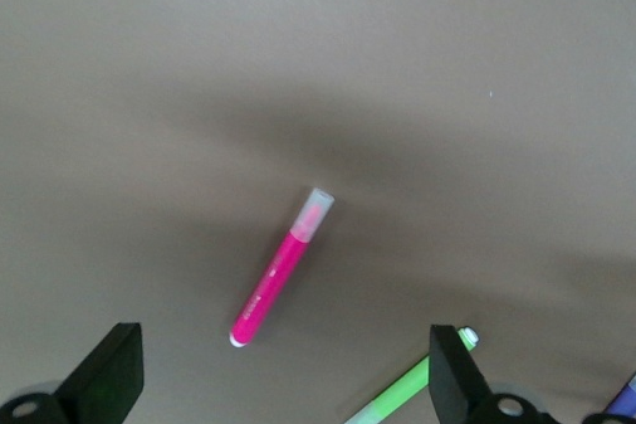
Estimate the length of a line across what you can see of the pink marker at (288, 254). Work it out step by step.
True span ≈ 13.0 cm
Edge pixels: (235, 345), (325, 192)
Span in the image = √((325 - 235)² + (345 - 192)²) = 178 px
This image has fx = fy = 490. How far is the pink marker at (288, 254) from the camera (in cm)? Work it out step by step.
Distance from the camera = focal length × true span / span in the image = 490 × 13.0 / 178 = 35.8 cm
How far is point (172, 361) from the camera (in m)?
0.365
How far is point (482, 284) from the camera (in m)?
0.357
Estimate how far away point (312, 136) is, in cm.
32.3
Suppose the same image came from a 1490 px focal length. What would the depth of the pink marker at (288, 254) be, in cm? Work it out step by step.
Distance from the camera = focal length × true span / span in the image = 1490 × 13.0 / 178 = 108.8 cm
